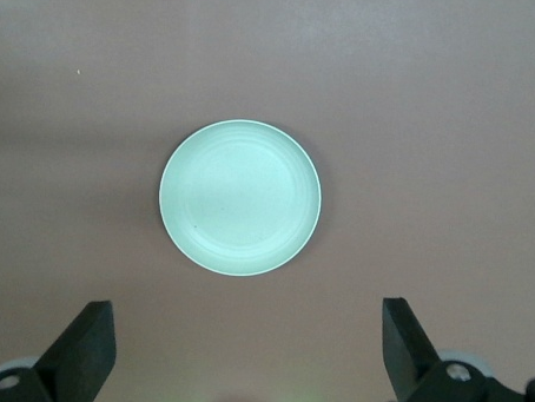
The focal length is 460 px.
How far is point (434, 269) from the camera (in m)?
0.680
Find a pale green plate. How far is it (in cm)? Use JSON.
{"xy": [240, 184], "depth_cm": 64.7}
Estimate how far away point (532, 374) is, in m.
0.712
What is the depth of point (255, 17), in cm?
61.5
